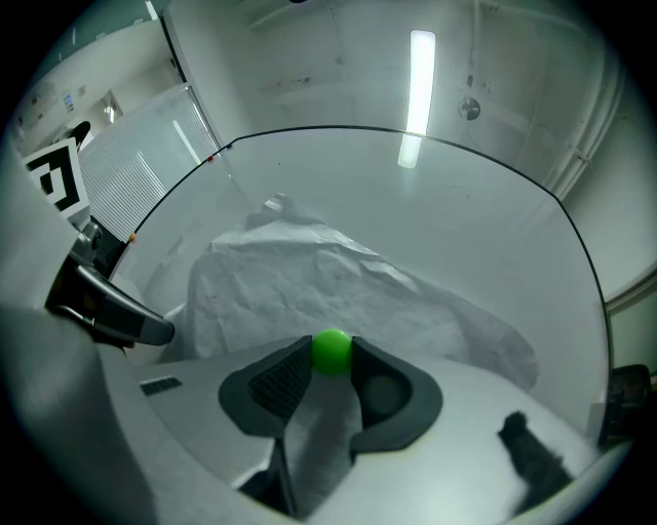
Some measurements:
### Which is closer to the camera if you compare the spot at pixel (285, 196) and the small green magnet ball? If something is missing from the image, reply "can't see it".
It's the small green magnet ball.

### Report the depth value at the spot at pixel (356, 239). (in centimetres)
Somewhere near 15.1 cm.

